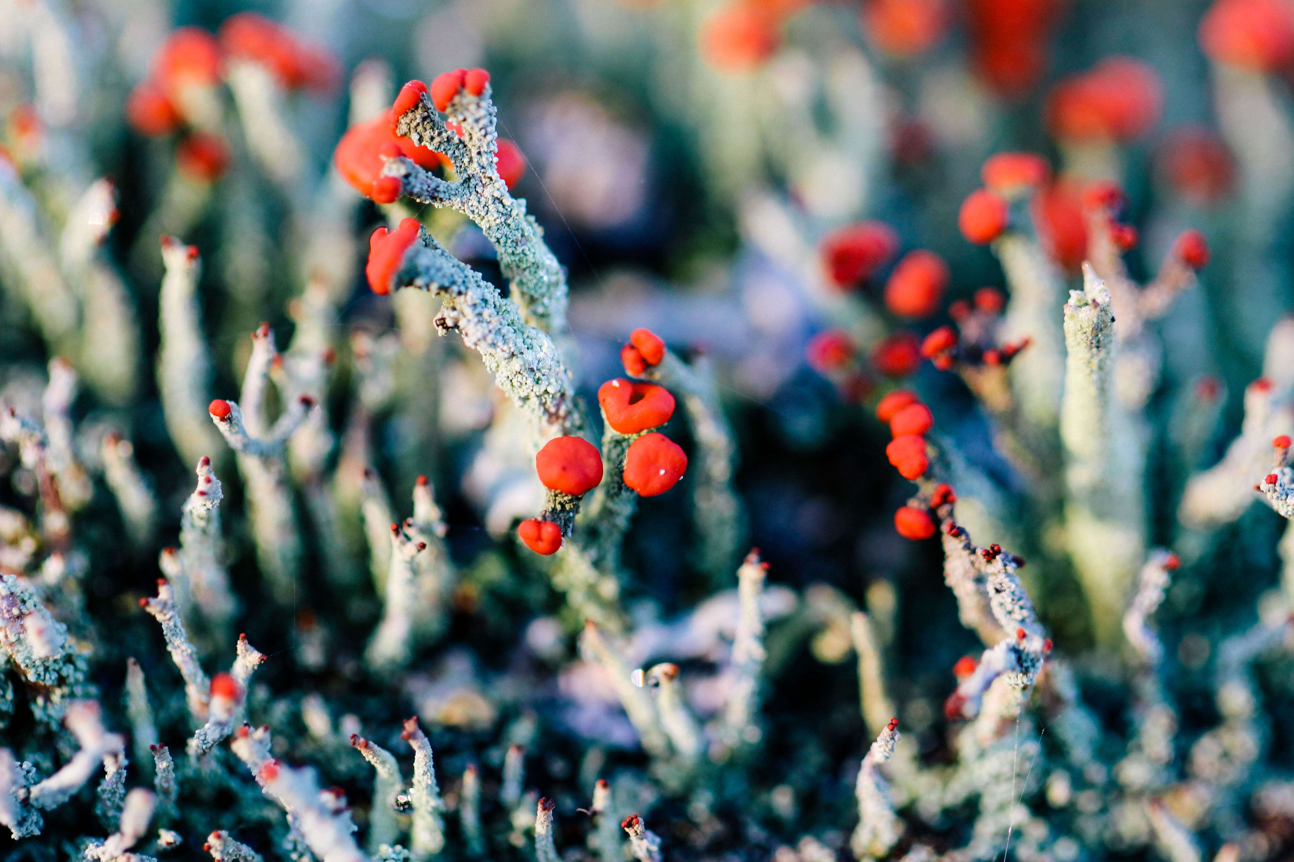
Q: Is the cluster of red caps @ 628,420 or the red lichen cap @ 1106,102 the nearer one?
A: The cluster of red caps, by the look of it.
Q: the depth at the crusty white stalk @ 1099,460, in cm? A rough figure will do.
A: Its depth is about 4 cm.
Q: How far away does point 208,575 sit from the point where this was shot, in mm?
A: About 42 mm from the camera.
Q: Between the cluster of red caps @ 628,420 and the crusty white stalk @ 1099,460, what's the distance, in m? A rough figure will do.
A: Roughly 0.02 m in a straight line.
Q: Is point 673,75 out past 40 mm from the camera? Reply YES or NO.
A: YES
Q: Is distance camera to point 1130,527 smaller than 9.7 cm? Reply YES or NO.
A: YES
